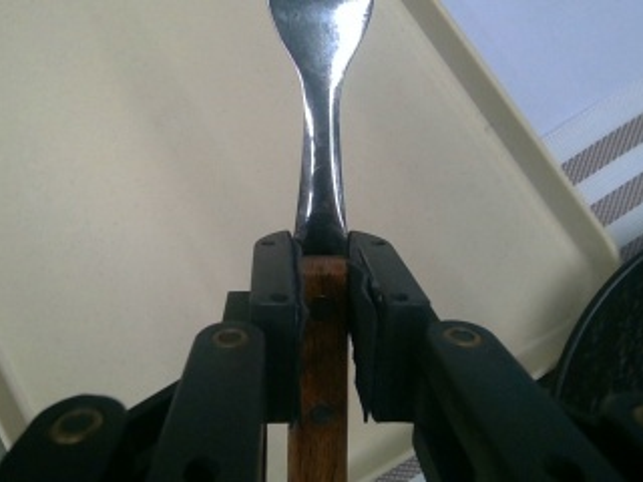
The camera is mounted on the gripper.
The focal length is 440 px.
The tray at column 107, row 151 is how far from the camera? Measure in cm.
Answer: Approx. 20 cm
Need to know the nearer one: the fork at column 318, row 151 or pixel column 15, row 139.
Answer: The fork at column 318, row 151
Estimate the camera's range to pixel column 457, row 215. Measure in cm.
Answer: Approx. 21 cm
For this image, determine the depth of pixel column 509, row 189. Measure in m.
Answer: Approx. 0.21 m
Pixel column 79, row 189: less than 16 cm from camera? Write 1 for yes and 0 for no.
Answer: 0
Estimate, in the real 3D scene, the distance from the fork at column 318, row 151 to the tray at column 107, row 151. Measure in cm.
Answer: Approx. 15 cm
